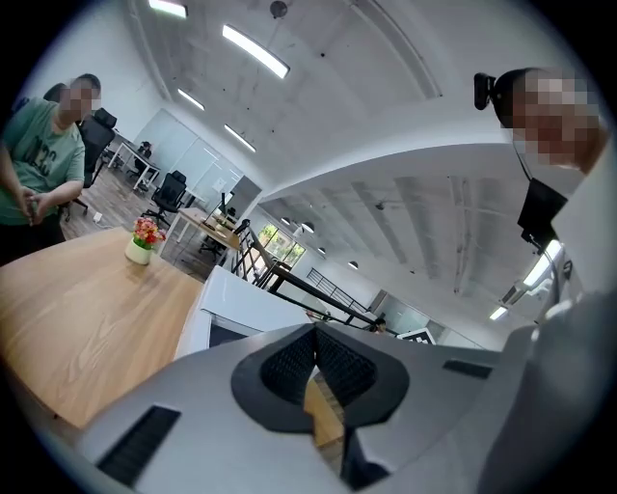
How far off is point 355,168 from whoever took this picture (meters)? Roughly is fine.
Answer:
1.2 m.
Which one's nearer, point 374,268 or point 323,146?
Answer:
Point 323,146.
What is the distance between point 212,304 and point 355,168, measured point to point (meters)? Roughly is fine.
Answer:
1.4 m.
please estimate depth for point 212,304
Give it in meters. Roughly is fine.
Answer:
0.3 m.
How far back from the lens is point 247,123 (meters)? Roughly is fine.
Answer:
3.2 m.
Point 347,384 closer than 0.03 m to the lens? Return a boolean.
Answer:
False
